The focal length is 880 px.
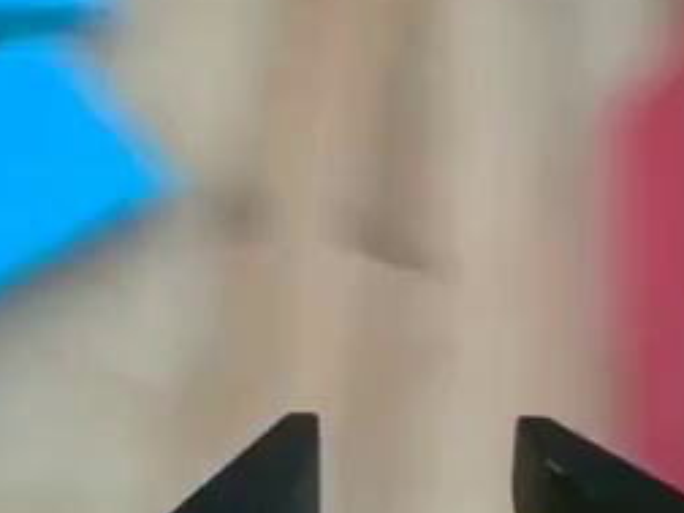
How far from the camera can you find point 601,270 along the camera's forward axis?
1.096 ft

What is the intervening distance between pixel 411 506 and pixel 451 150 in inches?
5.29

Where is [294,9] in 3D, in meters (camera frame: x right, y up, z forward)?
(-0.018, 0.092, 0.335)

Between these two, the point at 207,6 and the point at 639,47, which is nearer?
the point at 207,6

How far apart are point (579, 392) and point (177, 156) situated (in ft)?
0.52

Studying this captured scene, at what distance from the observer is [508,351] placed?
0.30 meters

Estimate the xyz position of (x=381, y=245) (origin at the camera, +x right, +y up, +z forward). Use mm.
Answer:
(13, 3, 303)

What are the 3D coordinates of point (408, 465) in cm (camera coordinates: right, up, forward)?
(2.1, -6.5, 27.3)

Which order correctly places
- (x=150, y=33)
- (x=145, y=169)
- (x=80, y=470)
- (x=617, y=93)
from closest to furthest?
1. (x=80, y=470)
2. (x=145, y=169)
3. (x=150, y=33)
4. (x=617, y=93)

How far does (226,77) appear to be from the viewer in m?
0.31

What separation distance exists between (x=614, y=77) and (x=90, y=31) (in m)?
0.22

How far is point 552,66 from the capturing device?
37.2 cm

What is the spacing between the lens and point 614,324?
1.066 ft

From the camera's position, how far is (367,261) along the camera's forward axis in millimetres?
299

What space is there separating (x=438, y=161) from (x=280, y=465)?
24.9cm

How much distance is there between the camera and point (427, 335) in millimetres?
295

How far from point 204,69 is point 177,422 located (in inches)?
4.93

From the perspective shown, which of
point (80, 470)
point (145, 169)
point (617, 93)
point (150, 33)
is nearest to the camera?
point (80, 470)

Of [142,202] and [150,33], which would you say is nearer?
[142,202]

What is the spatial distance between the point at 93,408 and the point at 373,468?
0.09m

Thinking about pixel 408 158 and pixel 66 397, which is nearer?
pixel 66 397

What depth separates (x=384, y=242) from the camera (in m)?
0.30

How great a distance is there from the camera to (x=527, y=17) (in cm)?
37.8
